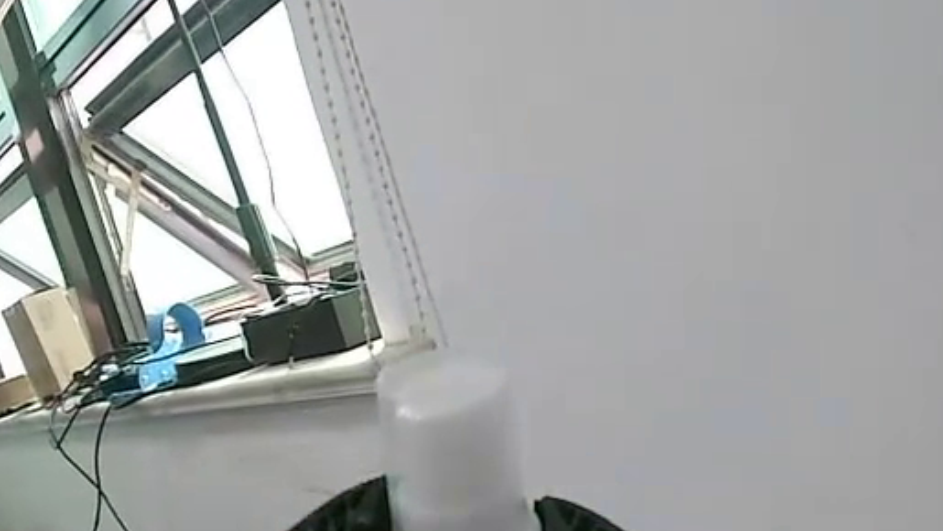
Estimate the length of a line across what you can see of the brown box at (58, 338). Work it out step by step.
Physical size ≈ 12.7 cm
Endpoints: (18, 355), (85, 328)
Size in pixels = sqrt((85 - 18)^2 + (355 - 328)^2) = 72 px
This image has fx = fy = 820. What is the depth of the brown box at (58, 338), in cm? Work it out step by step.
Depth = focal length * physical size / size in pixels = 820 * 12.7 / 72 = 144.6 cm
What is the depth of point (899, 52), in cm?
41.0
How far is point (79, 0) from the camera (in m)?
1.283
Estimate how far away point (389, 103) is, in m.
0.650
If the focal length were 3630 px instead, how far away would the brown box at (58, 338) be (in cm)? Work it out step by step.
Depth = focal length * physical size / size in pixels = 3630 * 12.7 / 72 = 640.3 cm
